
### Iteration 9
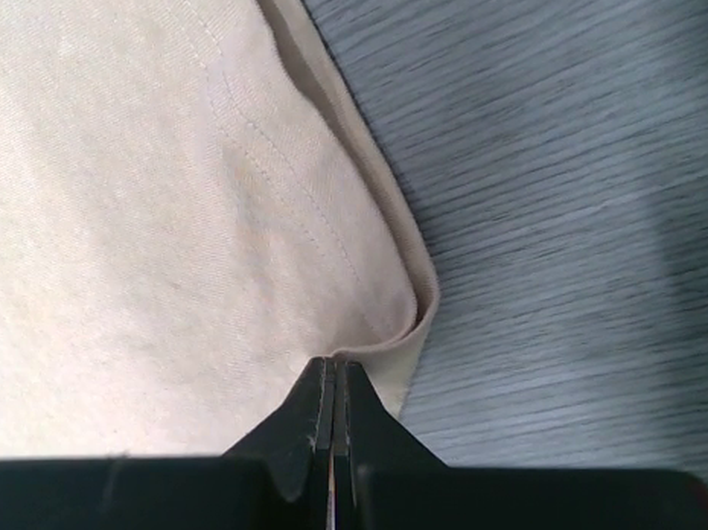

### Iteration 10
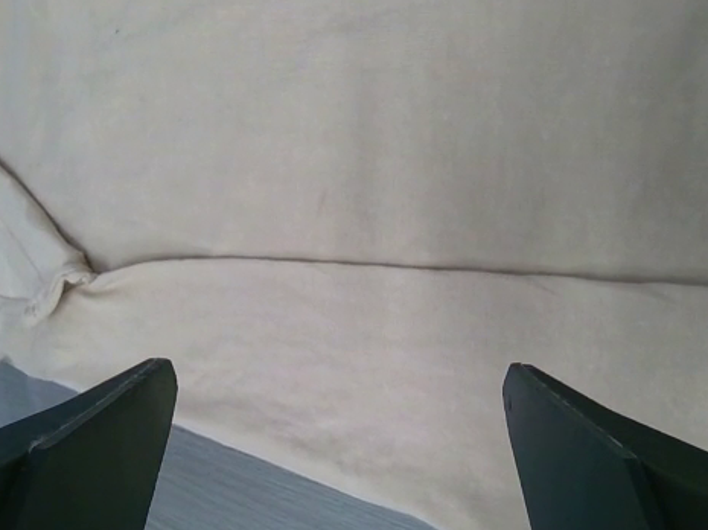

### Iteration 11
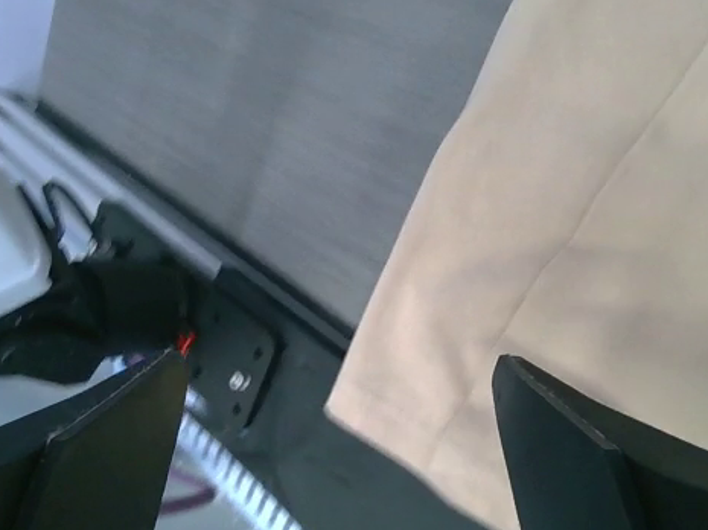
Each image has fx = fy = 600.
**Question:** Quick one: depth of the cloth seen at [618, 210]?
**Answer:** 9 inches

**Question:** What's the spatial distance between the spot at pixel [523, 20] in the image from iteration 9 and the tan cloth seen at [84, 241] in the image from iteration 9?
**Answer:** 5 inches

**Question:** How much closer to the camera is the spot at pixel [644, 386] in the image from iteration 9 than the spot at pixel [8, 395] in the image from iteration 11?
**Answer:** 16 inches

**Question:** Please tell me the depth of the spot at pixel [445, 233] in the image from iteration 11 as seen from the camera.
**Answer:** 11 inches

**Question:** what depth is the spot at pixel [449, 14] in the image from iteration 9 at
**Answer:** 5 inches

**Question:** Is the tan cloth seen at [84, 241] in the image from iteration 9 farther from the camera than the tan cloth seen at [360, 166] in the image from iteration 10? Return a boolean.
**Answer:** False

